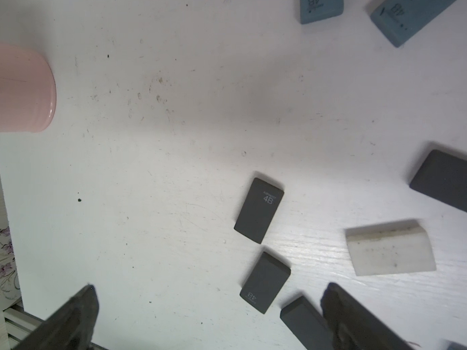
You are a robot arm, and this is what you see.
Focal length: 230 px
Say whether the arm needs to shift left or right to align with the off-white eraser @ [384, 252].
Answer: Right.
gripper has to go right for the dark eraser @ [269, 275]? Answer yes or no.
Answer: yes
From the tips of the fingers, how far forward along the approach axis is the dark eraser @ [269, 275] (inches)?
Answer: I'd say 2.6 inches.
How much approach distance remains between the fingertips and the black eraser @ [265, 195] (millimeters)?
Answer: 85 millimeters more.
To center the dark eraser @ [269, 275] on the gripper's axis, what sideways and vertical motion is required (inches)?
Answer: To line the gripper up with the dark eraser @ [269, 275] in its own frame, it should move 1.9 inches to the right and 2.6 inches down.
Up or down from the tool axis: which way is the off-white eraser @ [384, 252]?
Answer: To aim directly at the off-white eraser @ [384, 252], the end effector must shift, in its own frame, down.
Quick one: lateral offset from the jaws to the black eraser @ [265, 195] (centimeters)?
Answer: 4.2 centimeters to the right to line up with the black eraser @ [265, 195].
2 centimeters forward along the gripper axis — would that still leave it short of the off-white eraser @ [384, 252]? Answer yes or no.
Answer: yes
